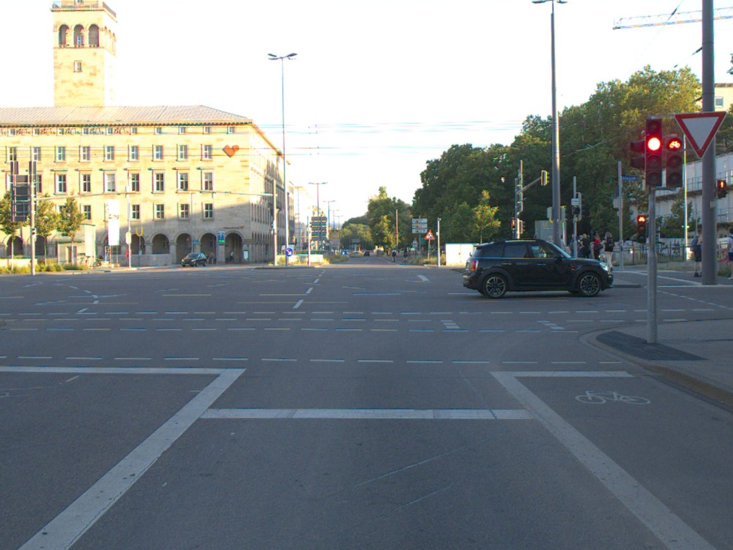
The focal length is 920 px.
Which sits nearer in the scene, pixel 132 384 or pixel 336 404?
pixel 336 404

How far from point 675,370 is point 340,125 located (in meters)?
30.9

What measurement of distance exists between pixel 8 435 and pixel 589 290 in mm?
20377

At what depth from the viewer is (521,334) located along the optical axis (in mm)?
16977

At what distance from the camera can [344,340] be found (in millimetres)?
15932

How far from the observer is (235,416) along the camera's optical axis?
8841mm

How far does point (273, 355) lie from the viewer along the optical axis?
44.9 feet

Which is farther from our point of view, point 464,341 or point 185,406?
point 464,341

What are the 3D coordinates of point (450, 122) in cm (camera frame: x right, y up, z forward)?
(380, 660, 4144)

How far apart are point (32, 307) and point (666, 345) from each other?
16.7 m

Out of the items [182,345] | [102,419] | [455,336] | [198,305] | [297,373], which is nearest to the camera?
[102,419]

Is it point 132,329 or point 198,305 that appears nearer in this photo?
point 132,329

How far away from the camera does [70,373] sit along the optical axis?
11.7m

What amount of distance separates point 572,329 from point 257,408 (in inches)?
394

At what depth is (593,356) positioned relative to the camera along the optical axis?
13829 millimetres

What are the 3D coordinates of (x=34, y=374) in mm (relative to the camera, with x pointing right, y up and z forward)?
(-4148, -1189, 11544)

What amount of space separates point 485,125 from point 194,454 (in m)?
36.2

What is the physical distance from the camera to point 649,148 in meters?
15.2

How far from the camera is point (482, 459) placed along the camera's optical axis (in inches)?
275

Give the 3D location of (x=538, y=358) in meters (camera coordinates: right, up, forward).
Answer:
(2.55, -1.18, 13.55)

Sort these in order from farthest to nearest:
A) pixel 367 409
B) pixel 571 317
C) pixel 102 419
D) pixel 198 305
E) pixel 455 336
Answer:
1. pixel 198 305
2. pixel 571 317
3. pixel 455 336
4. pixel 367 409
5. pixel 102 419

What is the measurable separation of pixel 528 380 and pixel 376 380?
1.87 metres

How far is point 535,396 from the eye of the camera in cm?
1002
